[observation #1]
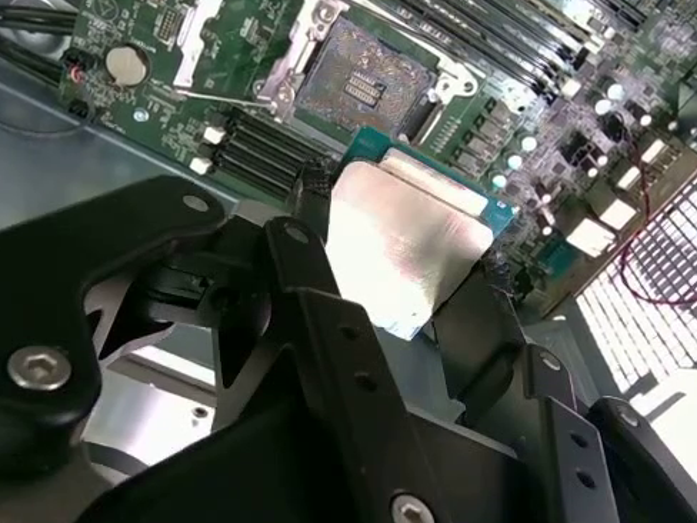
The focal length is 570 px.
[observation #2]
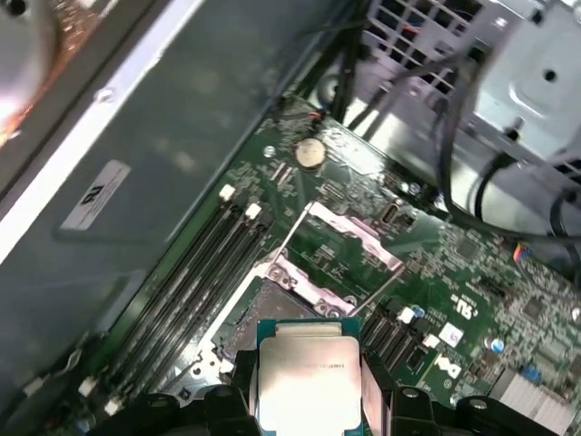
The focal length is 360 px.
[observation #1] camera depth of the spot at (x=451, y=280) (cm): 15
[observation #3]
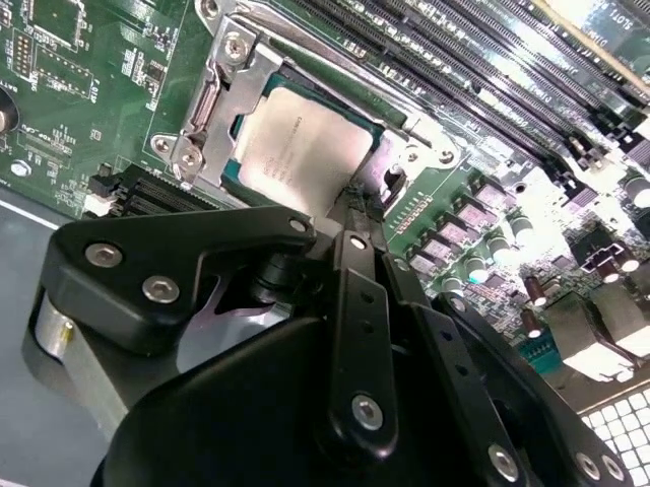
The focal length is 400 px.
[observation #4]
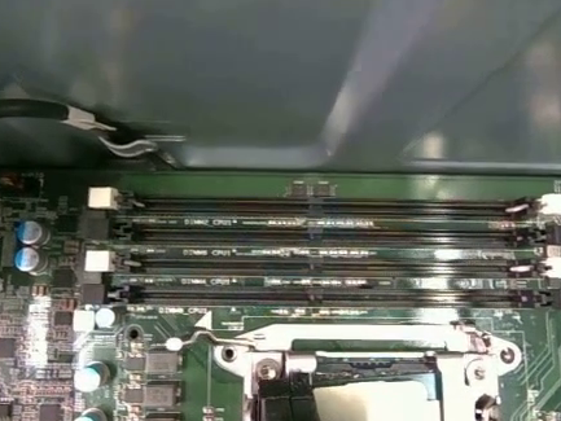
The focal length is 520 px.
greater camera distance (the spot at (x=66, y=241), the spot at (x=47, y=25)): spot at (x=66, y=241)
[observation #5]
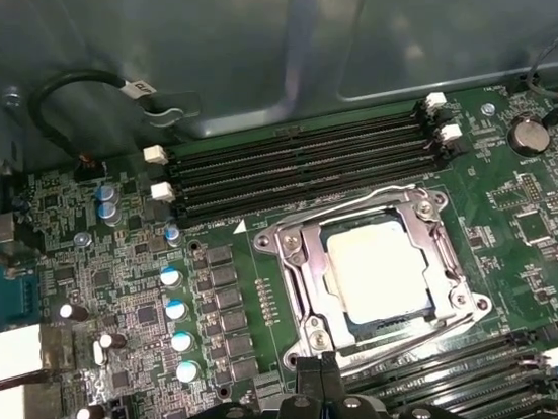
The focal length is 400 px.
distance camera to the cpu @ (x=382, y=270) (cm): 18
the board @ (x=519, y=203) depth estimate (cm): 21
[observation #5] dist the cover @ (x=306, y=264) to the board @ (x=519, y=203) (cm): 12
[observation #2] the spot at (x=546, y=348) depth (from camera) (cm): 23
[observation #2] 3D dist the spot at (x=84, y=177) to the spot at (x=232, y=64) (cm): 8
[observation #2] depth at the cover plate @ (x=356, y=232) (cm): 24
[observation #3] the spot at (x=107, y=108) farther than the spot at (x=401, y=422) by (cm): 8
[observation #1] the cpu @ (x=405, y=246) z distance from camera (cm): 15
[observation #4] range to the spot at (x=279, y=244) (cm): 18
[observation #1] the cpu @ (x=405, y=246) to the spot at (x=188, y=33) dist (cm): 15
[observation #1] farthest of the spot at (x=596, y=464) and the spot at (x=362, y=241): spot at (x=362, y=241)
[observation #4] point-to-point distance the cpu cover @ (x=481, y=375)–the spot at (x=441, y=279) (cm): 3
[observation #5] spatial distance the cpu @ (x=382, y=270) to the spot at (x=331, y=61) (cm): 10
